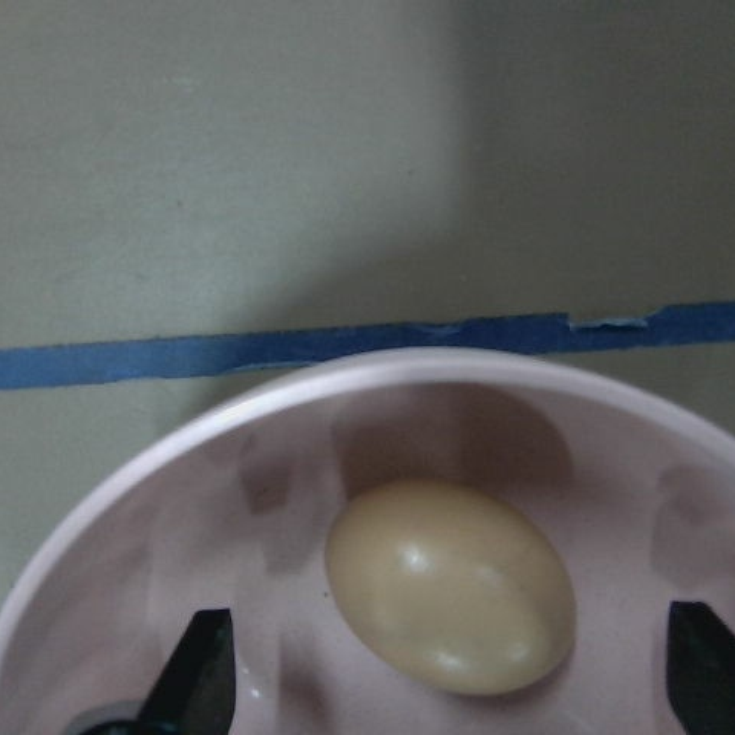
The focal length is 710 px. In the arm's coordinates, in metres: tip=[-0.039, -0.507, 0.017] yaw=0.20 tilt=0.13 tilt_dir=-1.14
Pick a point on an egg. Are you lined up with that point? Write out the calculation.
Egg: at (450, 585)
Going straight down, the gripper lands at: (445, 624)
Gap right in the image ≈ 0.000 m
Gap up in the image ≈ 0.016 m
Image right, in the arm's axes = (cos(yaw), sin(yaw)) = (cos(0.20), sin(0.20)) = (0.980, 0.199)
Image up, in the arm's axes = (-sin(yaw), cos(yaw)) = (-0.199, 0.980)
Move = gap right × image right + gap up × image up = 0.000 × (0.980, 0.199) + 0.016 × (-0.199, 0.980) = (-0.003, 0.016) m
Goal = tip + move = (-0.039, -0.507) + (-0.003, 0.016) = (-0.042, -0.491) m
Distance to move = √((-0.003)² + 0.016²) = 0.016 m
Lined up (within 0.02 m)? 0.016 < 0.02, so yes
